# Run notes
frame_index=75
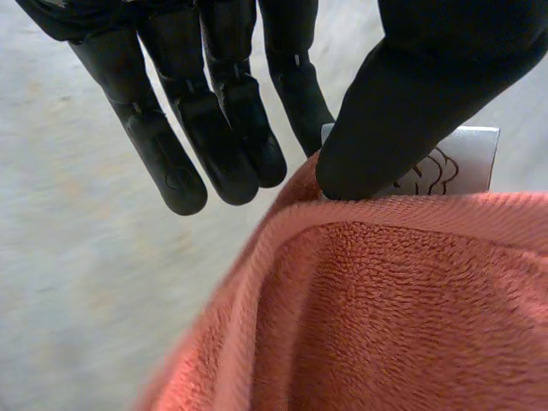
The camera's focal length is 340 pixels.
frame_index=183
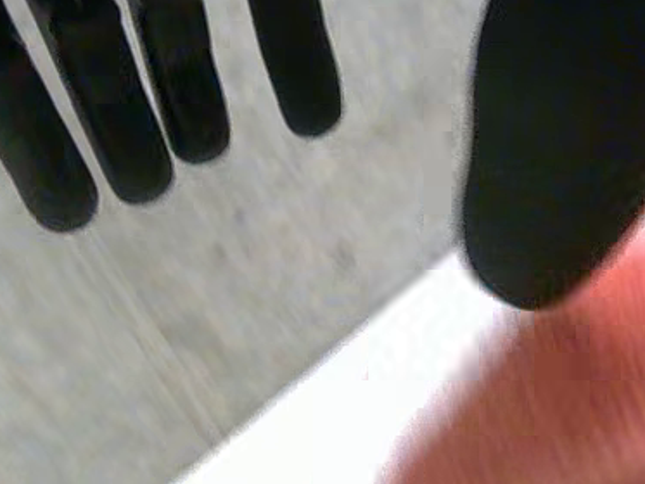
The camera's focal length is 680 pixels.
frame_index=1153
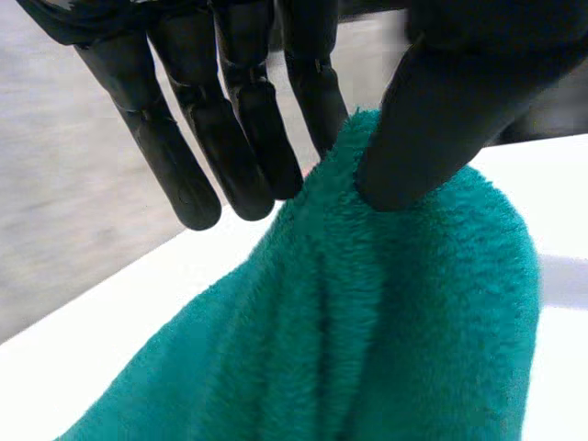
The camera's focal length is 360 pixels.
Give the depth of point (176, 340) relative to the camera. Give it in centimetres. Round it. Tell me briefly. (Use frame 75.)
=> From the lens, point (176, 340) is about 48 cm away.
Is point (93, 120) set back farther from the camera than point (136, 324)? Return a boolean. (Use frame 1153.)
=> True
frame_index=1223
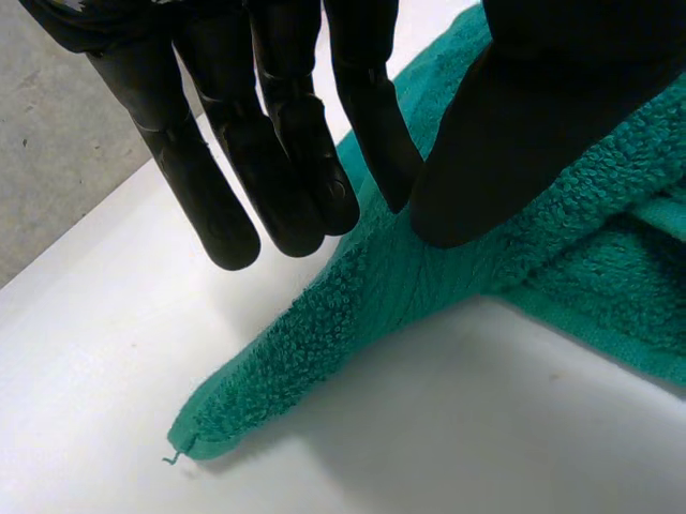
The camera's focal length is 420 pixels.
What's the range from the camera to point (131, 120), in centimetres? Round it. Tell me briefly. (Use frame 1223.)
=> Measured from the camera, point (131, 120) is 53 cm away.
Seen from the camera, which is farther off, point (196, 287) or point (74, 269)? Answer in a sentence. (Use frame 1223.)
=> Of the pair point (196, 287) and point (74, 269), the one farther out is point (74, 269).
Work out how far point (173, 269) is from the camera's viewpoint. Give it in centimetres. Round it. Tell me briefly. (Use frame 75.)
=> Point (173, 269) appears at a camera distance of 51 cm.
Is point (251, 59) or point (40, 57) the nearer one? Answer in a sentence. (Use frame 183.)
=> Of point (251, 59) and point (40, 57), nearest the camera position is point (40, 57).
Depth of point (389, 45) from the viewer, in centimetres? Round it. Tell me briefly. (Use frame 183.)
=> From the lens, point (389, 45) is about 76 cm away.
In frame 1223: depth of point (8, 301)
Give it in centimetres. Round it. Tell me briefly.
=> The distance from the camera to point (8, 301) is 43 cm.
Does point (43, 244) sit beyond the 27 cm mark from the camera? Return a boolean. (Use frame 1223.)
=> True
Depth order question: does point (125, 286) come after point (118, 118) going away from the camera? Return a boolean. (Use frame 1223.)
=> False
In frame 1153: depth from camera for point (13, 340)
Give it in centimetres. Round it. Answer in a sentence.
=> The estimated depth of point (13, 340) from the camera is 54 cm.
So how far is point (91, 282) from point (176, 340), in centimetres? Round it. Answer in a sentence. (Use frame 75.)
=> In the real scene, point (91, 282) and point (176, 340) are separated by 15 cm, point to point.
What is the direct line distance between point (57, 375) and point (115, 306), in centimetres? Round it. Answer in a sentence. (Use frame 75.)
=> A straight line from point (57, 375) to point (115, 306) would be 11 cm long.
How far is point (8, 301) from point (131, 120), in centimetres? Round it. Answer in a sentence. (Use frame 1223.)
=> Measured point to point, point (8, 301) and point (131, 120) are 26 cm apart.
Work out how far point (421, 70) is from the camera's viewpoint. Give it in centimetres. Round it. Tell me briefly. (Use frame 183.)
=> The camera sees point (421, 70) at a depth of 78 cm.
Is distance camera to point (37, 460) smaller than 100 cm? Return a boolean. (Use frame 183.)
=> True
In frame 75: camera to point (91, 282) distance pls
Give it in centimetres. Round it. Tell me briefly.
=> Point (91, 282) lies at roughly 50 cm from the camera.
